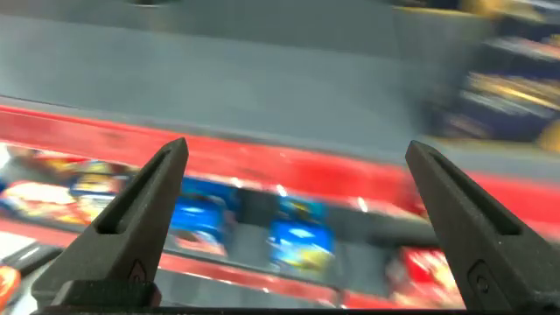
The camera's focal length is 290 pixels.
[INFO] measured depth of the surface at x=381, y=150: 224mm
[INFO] depth order the surface at x=95, y=121 vs the surface at x=342, y=62 - farther: the surface at x=342, y=62
[INFO] distant one of the surface at x=444, y=141, the surface at x=87, y=56: the surface at x=87, y=56
[INFO] shallower of the surface at x=371, y=26 and the surface at x=496, y=270: the surface at x=496, y=270
